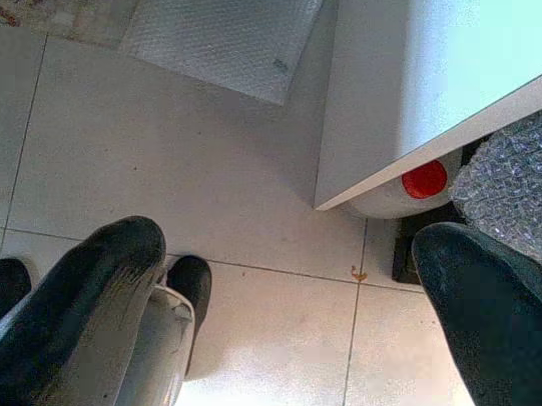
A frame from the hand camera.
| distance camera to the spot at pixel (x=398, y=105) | 32.6 centimeters. |
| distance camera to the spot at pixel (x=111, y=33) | 65.8 centimeters. |
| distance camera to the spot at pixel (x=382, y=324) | 67.4 centimeters. |
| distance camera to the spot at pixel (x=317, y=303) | 66.6 centimeters. |
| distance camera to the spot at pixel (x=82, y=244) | 7.9 centimeters. |
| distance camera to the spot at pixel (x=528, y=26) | 16.7 centimeters. |
